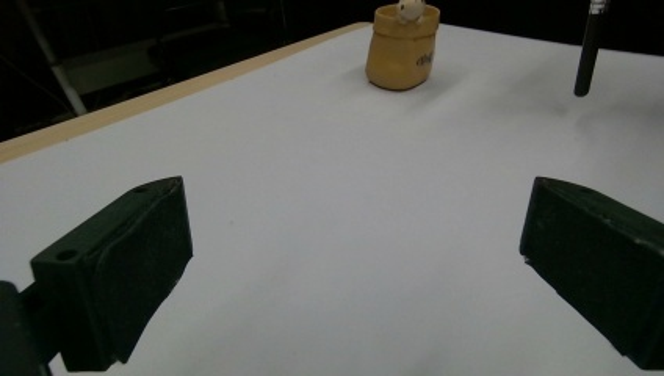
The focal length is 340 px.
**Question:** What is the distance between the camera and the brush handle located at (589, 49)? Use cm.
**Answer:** 29.1

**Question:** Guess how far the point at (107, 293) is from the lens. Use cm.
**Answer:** 6.2

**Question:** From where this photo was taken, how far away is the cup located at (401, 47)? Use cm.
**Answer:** 37.1

